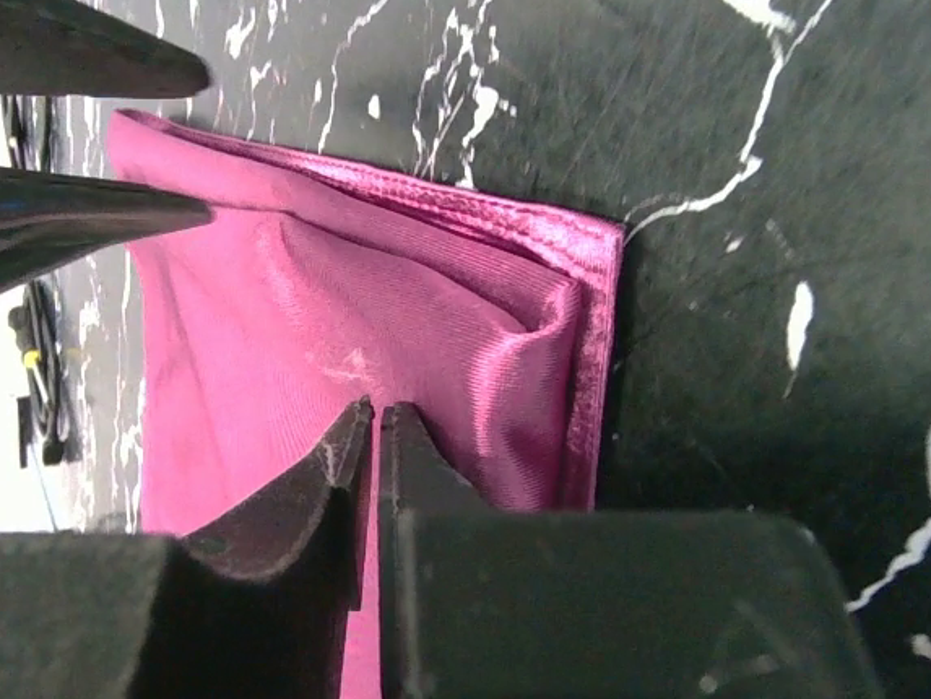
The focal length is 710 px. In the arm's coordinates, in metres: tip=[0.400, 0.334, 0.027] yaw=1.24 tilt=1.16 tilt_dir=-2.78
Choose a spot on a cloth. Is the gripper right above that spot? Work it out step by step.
Cloth: pixel (382, 285)
Going straight down, the gripper lands at: (410, 410)
Error right in the picture ≈ -0.001 m
Error up in the picture ≈ 0.027 m
Picture right, in the arm's axes = (cos(yaw), sin(yaw)) = (cos(1.24), sin(1.24)) = (0.325, 0.946)
Picture up, in the arm's axes = (-sin(yaw), cos(yaw)) = (-0.946, 0.325)
Move = error right * picture right + error up * picture up = -0.001 * (0.325, 0.946) + 0.027 * (-0.946, 0.325) = (-0.026, 0.008) m
Goal = tip + move = (0.400, 0.334) + (-0.026, 0.008) = (0.374, 0.342) m
Distance to move = sqrt((-0.026)^2 + 0.008^2) = 0.027 m
Lined up (within 0.02 m)? 0.027 >= 0.02, so no
